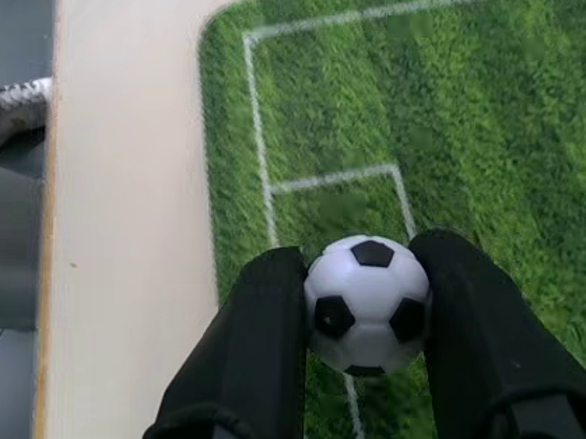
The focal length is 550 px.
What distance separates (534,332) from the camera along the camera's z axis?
0.215 ft

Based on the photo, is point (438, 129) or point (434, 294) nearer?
point (434, 294)

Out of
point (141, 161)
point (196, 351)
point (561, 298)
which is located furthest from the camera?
point (141, 161)

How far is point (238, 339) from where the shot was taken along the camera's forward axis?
7.0 cm

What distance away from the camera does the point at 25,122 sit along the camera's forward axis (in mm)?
981

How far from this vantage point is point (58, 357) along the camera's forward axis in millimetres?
116

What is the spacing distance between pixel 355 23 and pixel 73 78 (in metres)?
0.075

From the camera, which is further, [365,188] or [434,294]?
[365,188]

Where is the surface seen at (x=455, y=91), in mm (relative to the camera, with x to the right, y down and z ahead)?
(40, -31, 132)

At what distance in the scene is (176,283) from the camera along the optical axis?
12.1 cm

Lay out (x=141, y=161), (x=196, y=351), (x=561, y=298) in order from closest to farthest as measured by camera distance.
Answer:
1. (x=196, y=351)
2. (x=561, y=298)
3. (x=141, y=161)

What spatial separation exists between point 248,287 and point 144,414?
46 millimetres

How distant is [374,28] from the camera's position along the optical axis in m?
0.143

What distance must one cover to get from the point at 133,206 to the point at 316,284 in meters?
0.061

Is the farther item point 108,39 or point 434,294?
point 108,39

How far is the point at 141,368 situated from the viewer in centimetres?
11.4

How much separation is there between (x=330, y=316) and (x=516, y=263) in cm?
5.0

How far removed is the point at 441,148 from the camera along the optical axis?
0.126 metres

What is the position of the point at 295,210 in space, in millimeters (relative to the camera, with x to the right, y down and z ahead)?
(1, -2, 124)

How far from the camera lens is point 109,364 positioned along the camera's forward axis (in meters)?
0.115

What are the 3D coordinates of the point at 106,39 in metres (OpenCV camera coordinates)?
(-0.050, -0.048, 0.152)

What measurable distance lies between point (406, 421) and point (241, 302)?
1.78 inches
